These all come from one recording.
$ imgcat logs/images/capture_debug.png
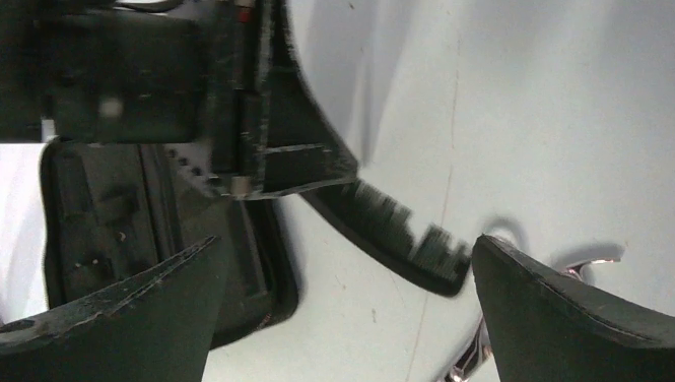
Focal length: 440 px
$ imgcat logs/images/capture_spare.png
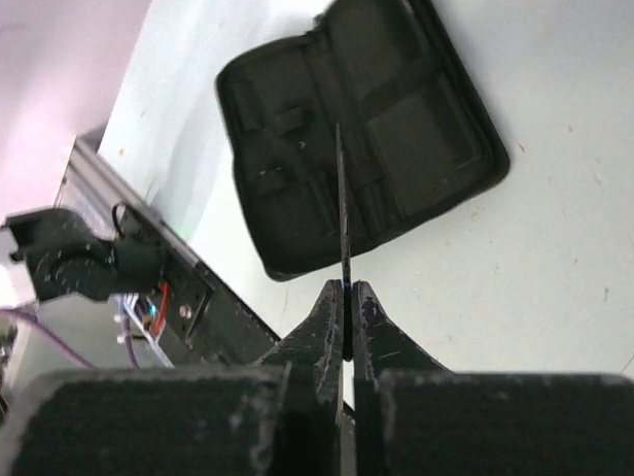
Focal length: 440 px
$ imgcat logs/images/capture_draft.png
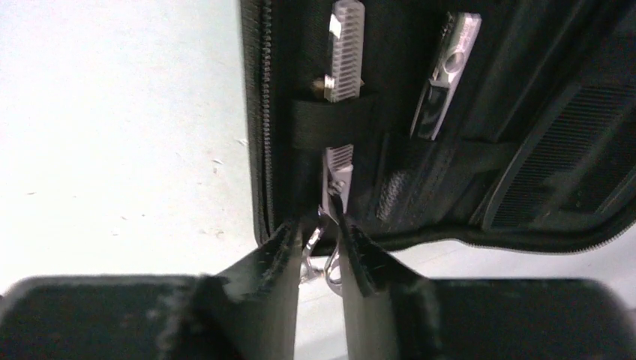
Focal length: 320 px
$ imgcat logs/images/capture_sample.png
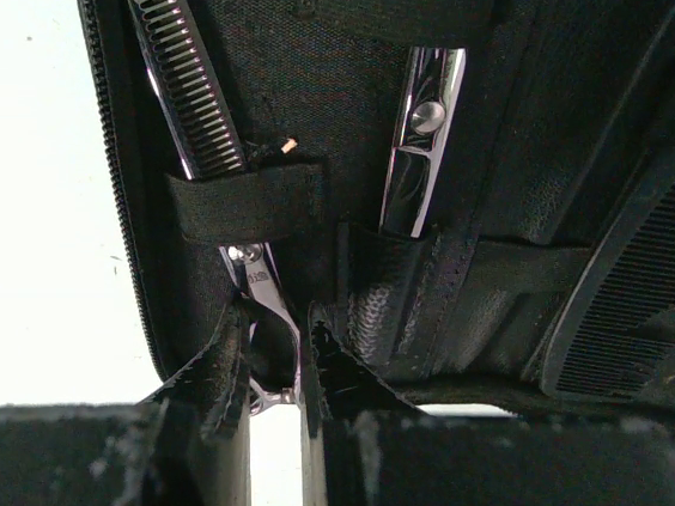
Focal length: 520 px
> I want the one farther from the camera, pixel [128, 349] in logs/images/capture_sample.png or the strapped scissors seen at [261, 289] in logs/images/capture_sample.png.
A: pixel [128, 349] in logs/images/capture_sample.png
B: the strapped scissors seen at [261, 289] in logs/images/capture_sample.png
A
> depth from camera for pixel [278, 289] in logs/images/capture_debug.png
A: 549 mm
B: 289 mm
B
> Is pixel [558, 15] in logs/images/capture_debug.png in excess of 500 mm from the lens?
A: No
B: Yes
A
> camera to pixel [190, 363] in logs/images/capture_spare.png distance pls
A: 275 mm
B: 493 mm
B
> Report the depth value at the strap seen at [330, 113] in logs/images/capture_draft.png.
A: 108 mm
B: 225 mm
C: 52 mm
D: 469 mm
A
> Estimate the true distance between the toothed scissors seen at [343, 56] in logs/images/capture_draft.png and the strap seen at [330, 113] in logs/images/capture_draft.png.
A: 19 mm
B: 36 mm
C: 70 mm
A
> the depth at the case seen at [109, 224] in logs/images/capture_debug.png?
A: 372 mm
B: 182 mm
A
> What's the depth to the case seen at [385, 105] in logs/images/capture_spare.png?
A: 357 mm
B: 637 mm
A
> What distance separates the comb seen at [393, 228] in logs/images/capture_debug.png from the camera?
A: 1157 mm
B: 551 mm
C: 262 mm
C
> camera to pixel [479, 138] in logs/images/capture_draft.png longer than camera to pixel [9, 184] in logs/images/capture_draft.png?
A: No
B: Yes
B
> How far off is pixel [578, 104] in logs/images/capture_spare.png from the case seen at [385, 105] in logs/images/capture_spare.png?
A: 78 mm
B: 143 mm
B
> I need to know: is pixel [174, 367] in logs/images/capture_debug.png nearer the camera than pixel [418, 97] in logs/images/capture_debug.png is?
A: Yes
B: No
A
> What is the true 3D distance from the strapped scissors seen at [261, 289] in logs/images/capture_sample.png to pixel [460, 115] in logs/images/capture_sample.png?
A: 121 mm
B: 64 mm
B
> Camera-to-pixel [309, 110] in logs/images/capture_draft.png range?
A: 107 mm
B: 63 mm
A
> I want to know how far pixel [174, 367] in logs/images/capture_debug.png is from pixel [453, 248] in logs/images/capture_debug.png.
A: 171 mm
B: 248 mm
A
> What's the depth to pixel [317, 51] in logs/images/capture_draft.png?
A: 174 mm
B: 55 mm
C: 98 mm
C
